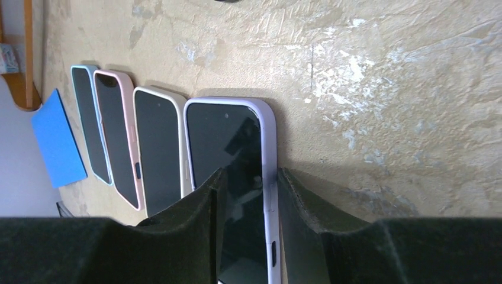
How far away is the phone at (112, 81) from the hand's fingertips? [centimeters]
Distance is 18.4 cm.
